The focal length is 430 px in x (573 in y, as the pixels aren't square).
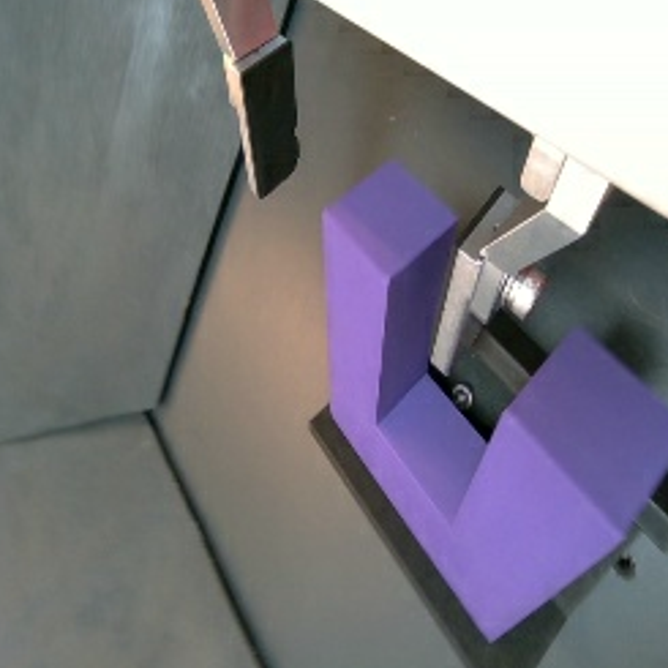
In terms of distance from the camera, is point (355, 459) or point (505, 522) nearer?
point (505, 522)

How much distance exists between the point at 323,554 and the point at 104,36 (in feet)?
0.91

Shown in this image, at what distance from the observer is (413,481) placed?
162 millimetres

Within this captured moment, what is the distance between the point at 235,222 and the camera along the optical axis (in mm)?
300

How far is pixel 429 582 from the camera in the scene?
0.18 metres

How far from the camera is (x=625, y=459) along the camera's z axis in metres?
0.09

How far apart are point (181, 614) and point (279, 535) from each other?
90mm

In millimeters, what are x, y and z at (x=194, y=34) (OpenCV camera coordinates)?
(-87, -140, 263)

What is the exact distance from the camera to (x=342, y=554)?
24.7 centimetres

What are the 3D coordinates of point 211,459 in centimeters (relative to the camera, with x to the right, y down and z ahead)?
(-9.3, 7.2, 32.1)

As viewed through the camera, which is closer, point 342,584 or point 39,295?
point 342,584

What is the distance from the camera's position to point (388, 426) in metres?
0.17

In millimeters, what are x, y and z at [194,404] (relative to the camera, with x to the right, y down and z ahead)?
(-109, 42, 333)

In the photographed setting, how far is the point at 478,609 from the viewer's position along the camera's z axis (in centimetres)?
16.1

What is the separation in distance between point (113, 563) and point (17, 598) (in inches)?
2.74

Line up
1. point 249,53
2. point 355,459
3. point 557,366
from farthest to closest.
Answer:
point 355,459 → point 249,53 → point 557,366

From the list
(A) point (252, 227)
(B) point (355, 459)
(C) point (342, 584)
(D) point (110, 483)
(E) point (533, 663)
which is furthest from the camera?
(D) point (110, 483)

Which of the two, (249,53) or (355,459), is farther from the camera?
(355,459)

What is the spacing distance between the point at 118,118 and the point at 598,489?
304mm

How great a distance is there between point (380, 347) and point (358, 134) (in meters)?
0.13

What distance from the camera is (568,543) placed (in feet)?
0.33

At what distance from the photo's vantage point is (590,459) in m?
0.09

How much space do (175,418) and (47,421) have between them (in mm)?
115
